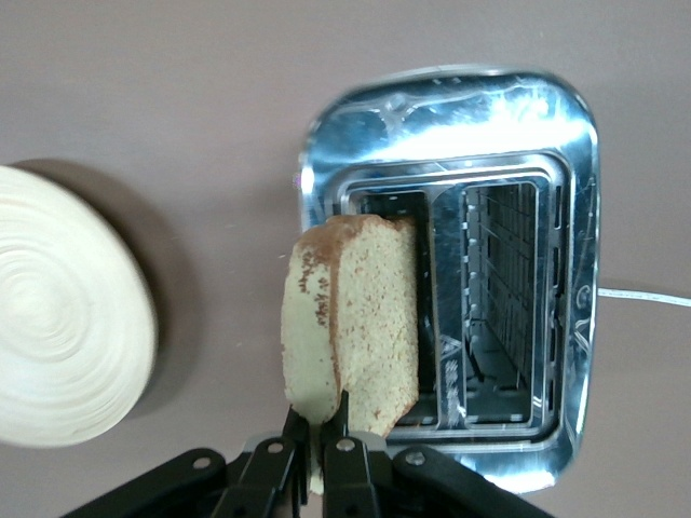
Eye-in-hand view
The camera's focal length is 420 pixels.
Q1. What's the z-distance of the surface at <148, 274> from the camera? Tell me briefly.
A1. Depth: 43.7 cm.

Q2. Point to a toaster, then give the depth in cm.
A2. <540, 130>, 19.8 cm

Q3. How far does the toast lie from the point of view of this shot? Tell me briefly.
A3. Estimated at 16.4 cm.

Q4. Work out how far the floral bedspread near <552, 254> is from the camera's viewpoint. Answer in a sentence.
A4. This photo doesn't show any floral bedspread.

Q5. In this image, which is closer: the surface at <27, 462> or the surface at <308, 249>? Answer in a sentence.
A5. That would be the surface at <308, 249>.

